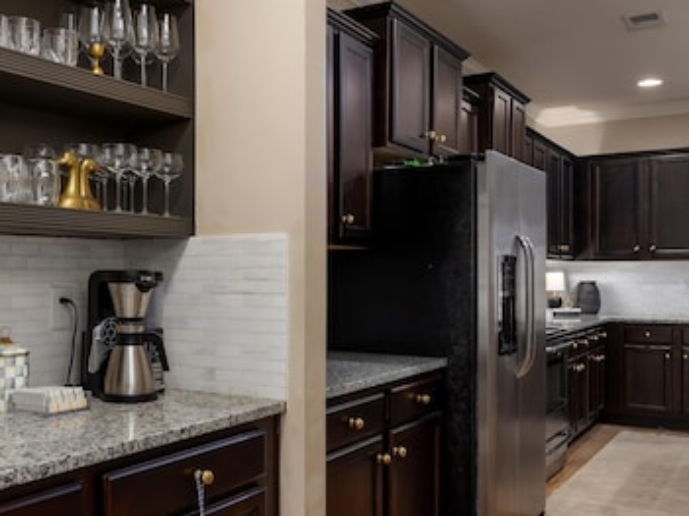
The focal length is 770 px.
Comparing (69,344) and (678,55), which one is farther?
(678,55)

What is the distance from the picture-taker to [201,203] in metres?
2.30

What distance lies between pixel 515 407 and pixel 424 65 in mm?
1601

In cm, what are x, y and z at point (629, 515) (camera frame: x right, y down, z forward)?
(143, 131, 403)

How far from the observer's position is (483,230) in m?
3.15

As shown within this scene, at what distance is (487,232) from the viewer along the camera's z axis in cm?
315

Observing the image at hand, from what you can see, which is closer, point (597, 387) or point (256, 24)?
point (256, 24)

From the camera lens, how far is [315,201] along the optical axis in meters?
2.19

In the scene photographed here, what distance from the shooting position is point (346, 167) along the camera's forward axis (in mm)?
3034

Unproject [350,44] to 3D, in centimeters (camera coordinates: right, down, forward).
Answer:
(2, -84, 308)

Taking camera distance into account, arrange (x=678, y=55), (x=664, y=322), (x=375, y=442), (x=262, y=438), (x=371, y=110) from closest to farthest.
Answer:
(x=262, y=438), (x=375, y=442), (x=371, y=110), (x=678, y=55), (x=664, y=322)

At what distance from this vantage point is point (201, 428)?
1.78 metres

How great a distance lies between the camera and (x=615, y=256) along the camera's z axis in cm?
689

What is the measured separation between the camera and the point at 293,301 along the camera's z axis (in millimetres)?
2119

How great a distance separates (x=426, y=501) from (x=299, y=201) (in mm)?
1576

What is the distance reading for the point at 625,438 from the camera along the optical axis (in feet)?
19.6

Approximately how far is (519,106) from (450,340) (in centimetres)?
237

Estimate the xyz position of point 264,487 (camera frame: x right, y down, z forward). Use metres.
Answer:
(-0.22, 0.62, 2.03)

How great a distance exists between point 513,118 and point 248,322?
3254 millimetres

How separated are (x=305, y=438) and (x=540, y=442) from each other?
6.38 ft

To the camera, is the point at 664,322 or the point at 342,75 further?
the point at 664,322

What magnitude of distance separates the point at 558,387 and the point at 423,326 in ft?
6.57

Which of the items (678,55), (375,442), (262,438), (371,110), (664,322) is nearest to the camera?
(262,438)
